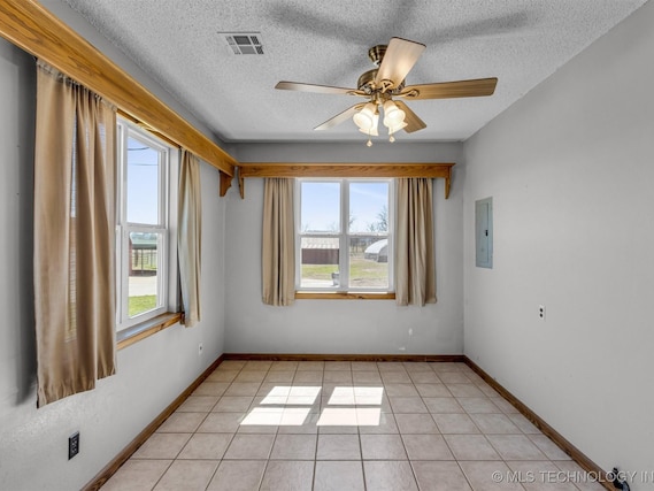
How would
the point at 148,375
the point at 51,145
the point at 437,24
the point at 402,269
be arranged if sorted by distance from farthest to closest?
the point at 402,269 > the point at 148,375 > the point at 437,24 > the point at 51,145

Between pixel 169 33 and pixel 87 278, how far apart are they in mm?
1457

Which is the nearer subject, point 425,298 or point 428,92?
point 428,92

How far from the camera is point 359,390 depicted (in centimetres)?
329

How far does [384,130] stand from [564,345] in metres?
2.56

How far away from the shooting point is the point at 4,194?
56.9 inches

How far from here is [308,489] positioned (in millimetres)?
1990

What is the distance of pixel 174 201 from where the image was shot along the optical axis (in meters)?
3.06

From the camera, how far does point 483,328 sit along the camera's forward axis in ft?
11.8

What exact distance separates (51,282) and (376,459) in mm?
2127

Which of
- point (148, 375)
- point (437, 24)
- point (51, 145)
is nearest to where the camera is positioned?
point (51, 145)

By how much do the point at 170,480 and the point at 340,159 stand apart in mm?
3402

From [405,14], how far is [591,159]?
4.72 feet

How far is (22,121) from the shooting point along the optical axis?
4.98 feet

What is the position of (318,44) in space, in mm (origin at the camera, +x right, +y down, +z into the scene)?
(-46, -1218, 2056)

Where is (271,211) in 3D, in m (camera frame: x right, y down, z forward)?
(-0.66, -0.41, 4.09)

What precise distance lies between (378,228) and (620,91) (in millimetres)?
2679

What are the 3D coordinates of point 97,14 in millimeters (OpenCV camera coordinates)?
(-1232, -1241, 1851)

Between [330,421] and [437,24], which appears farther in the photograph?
[330,421]

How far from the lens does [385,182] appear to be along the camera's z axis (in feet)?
14.0

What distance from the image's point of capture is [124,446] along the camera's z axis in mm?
2272

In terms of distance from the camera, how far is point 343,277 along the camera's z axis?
14.0 ft

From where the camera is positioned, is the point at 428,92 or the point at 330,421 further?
the point at 330,421
